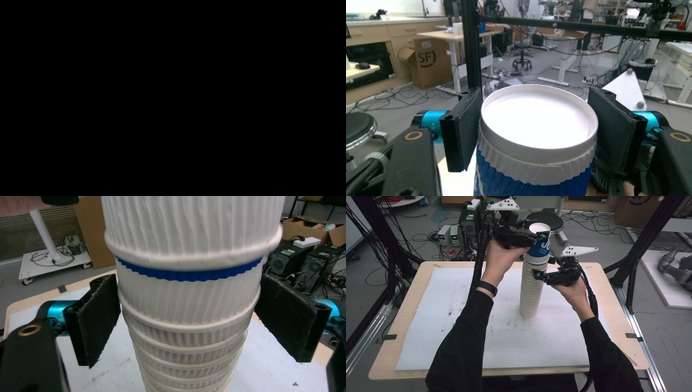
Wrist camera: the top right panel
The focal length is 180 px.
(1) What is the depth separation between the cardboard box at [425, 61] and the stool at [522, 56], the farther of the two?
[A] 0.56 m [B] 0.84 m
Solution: B
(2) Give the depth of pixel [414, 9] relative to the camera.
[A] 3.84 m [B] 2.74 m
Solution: B
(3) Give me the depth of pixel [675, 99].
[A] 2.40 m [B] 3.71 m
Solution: A
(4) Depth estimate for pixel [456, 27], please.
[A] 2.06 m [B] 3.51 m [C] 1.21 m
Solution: A
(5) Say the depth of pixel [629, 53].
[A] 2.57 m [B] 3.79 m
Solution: A
